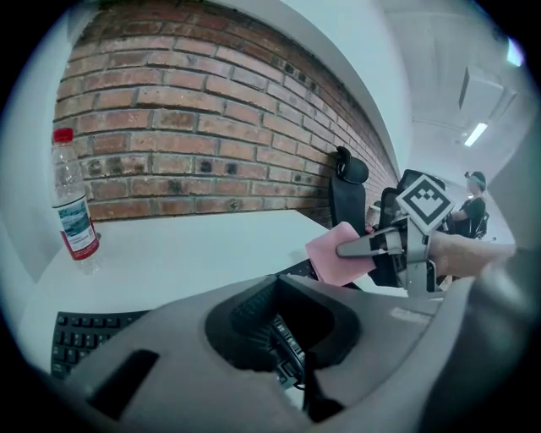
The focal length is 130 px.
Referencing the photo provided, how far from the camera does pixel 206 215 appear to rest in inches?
15.18

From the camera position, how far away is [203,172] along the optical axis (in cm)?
33.2

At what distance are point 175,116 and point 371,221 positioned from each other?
2.076m

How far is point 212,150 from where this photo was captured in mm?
323

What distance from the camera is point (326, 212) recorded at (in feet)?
2.635

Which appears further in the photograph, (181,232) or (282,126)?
(282,126)

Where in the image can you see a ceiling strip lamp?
[475, 134]

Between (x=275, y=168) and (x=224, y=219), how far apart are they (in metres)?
0.260

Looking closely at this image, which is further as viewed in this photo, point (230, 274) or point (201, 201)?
point (201, 201)

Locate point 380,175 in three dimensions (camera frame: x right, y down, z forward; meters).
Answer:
(1.363, -0.506, 1.300)

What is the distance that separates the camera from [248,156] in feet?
1.277

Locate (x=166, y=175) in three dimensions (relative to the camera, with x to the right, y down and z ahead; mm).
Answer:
(-289, -107, 277)

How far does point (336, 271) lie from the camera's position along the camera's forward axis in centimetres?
20.6

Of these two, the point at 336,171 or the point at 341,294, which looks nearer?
the point at 341,294

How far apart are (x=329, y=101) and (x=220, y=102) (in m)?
0.513

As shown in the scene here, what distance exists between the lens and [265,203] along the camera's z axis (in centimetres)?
50.3

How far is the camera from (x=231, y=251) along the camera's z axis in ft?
0.844

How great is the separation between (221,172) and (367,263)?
0.421m
